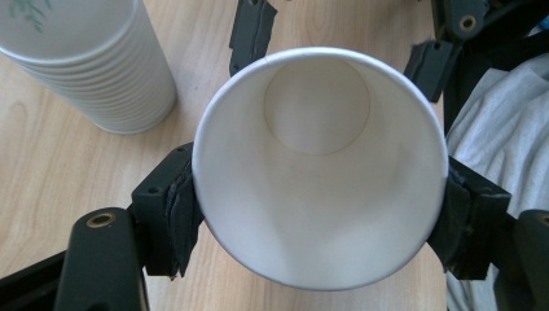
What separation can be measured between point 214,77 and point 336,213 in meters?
0.18

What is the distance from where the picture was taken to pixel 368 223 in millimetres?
96

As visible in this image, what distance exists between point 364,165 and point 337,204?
0.02 metres

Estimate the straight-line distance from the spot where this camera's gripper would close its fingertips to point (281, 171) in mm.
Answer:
23

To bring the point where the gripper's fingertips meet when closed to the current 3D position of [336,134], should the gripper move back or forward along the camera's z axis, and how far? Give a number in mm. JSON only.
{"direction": "forward", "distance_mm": 38}

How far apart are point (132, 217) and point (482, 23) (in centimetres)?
13.2

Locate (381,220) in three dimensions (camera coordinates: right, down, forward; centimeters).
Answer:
(3.5, 2.2, 9.3)

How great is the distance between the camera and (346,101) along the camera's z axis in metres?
0.14

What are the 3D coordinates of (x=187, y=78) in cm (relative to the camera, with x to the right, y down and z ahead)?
(-7.3, -6.5, 23.6)

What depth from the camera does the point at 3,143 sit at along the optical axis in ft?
0.67

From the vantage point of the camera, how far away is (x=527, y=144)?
0.709 ft

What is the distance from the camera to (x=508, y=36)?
0.32m

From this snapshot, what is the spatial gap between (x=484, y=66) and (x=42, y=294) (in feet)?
1.25

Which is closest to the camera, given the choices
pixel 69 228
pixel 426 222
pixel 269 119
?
pixel 426 222

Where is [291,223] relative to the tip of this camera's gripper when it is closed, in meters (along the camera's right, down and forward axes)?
(-0.003, 0.023, -0.008)

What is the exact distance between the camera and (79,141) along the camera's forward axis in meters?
0.21

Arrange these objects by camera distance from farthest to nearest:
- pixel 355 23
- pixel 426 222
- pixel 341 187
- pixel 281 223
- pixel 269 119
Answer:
pixel 355 23, pixel 269 119, pixel 341 187, pixel 281 223, pixel 426 222

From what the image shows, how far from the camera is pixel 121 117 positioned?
191mm

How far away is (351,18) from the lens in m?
0.27

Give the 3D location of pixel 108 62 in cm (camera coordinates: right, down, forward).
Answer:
(-8.4, -4.7, 14.2)

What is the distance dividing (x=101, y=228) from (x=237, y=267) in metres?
0.15

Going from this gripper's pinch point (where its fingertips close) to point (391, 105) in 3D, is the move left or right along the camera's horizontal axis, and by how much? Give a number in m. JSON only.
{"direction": "right", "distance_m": 0.029}

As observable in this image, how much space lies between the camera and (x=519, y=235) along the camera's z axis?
6.1 cm

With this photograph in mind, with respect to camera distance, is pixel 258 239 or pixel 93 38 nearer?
pixel 258 239

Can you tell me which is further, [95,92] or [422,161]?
[95,92]

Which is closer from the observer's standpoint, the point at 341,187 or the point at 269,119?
the point at 341,187

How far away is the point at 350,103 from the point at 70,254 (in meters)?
0.12
